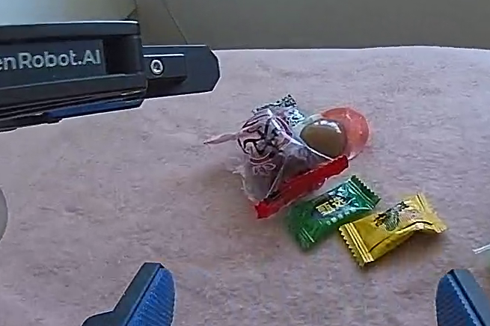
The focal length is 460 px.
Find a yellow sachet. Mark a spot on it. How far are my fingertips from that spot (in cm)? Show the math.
Where the fingertips would meet: pixel (305, 282), depth ≈ 12.9 cm
Yellow sachet: pixel (371, 237), depth ≈ 21.6 cm
Forward = object depth − fingertip depth = 21.6 − 12.9 = 8.7 cm
Right of the fingertips ≈ 3.2 cm
Down from the fingertips ≈ 0.3 cm
Total distance = √(forward² + right² + down²) = √(8.7² + 3.2² + 0.3²) = 9.3 cm
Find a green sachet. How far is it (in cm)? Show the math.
Location: (313, 220)
Opposite edges: (291, 232), (368, 187)
Span in the image = √((368 − 291)² + (232 − 187)²) = 89 px
Real span ≈ 4.7 cm
Distance = focal length × real span ÷ span in the image = 460 × 4.7 ÷ 89 = 24.3 cm
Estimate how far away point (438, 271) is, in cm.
20.0
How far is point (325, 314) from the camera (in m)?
0.196
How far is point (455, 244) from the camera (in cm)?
20.9
